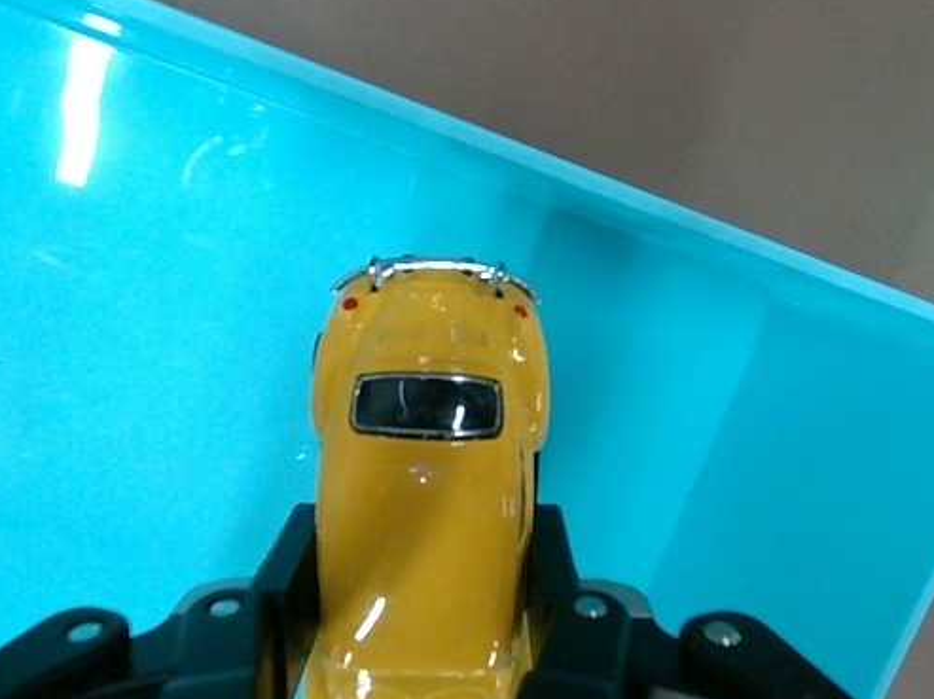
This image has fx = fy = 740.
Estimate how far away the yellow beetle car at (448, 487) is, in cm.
13.8
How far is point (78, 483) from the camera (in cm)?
23.3
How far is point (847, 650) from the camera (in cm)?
20.6
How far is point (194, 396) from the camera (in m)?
0.23
